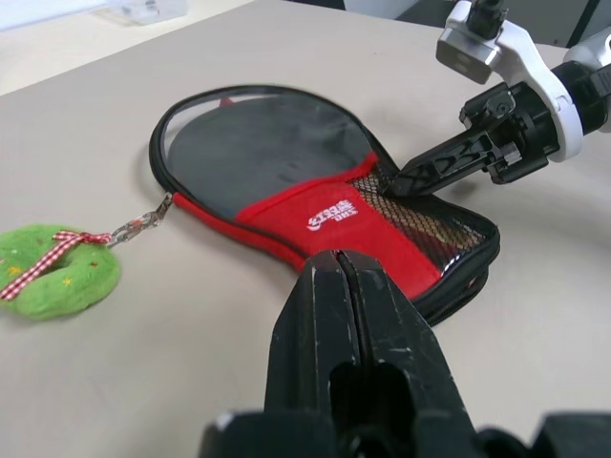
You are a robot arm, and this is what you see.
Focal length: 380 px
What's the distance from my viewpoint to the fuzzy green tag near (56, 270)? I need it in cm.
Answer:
~23 cm
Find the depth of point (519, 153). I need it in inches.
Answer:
~9 in
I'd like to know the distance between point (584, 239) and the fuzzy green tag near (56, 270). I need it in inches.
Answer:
~14 in
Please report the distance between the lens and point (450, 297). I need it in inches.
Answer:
~8 in
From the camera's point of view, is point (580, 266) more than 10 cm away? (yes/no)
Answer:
Yes
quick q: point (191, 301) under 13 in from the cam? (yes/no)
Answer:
Yes
